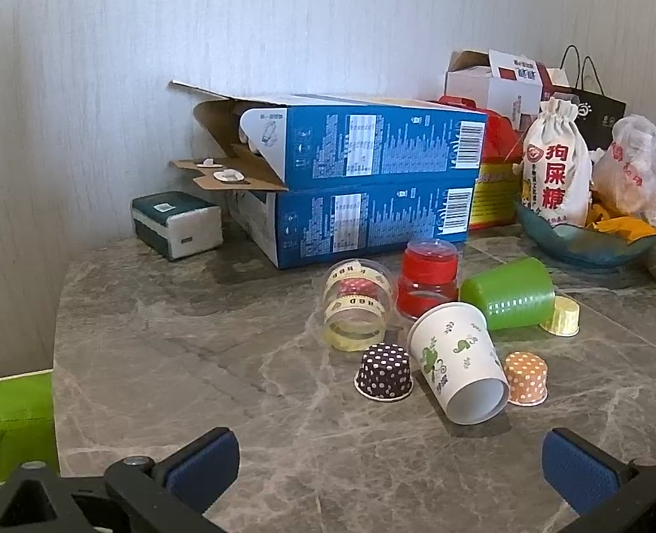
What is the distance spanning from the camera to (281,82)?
0.761m

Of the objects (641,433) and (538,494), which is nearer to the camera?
(538,494)

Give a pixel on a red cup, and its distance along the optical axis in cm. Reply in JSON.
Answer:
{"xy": [427, 278], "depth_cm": 46.8}

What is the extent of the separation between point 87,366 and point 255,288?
0.217 metres

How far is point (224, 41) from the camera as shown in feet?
2.255

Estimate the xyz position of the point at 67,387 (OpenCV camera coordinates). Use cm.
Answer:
(-24.2, 10.1, 37.5)

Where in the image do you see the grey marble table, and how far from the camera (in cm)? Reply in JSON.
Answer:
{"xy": [200, 357], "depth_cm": 42.2}

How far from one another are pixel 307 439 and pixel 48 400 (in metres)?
0.301

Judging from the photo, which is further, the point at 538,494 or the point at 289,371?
the point at 289,371

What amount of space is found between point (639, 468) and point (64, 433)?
382mm

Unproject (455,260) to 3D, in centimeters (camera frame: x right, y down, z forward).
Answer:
(13.1, -0.7, 47.4)

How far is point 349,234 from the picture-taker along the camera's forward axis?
62.0 cm

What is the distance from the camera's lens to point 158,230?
2.071 feet

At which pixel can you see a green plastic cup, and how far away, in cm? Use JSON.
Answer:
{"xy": [508, 294], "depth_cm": 43.9}

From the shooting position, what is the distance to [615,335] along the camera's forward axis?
458 mm

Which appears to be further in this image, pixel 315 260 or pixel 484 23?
pixel 484 23

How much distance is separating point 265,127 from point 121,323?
265mm

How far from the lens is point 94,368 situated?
40.2 cm

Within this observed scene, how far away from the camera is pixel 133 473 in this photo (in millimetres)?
85

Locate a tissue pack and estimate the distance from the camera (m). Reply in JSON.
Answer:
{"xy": [175, 224], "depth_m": 0.612}

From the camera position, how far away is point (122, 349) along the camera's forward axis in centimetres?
43.3

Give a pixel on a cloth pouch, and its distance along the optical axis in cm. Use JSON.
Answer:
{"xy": [557, 171], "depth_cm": 59.5}
